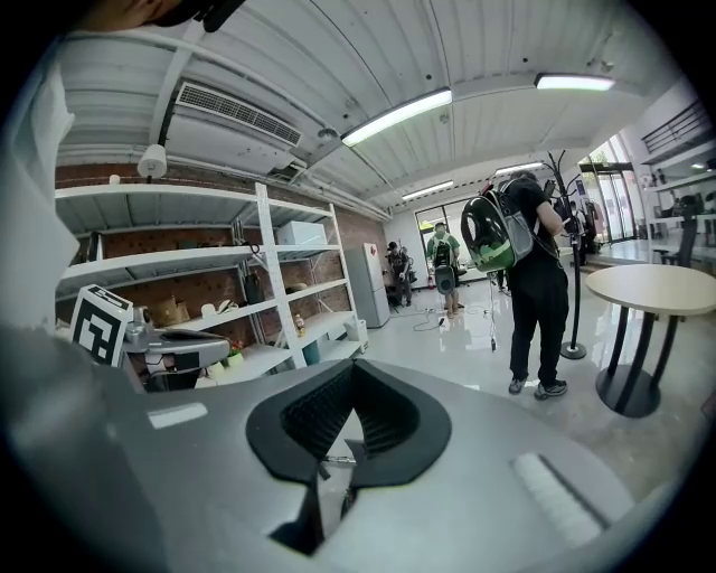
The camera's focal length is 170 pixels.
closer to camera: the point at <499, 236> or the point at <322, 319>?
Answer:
point at <499, 236>
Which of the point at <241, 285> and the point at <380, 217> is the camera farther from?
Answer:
point at <380, 217>
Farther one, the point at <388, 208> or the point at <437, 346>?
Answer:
point at <388, 208>
